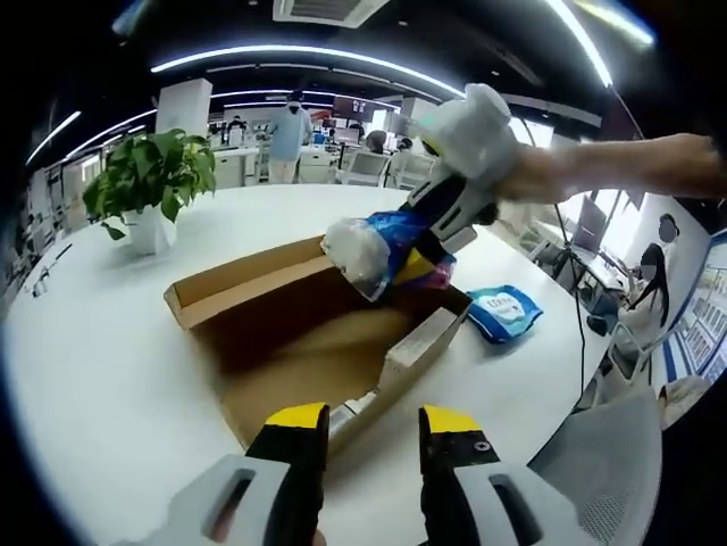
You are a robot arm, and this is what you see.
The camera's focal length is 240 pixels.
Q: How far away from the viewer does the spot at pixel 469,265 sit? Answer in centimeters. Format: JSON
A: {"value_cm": 58.7}
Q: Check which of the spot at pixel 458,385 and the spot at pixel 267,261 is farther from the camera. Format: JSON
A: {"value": "spot at pixel 267,261"}
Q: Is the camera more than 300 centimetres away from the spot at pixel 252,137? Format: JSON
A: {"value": true}
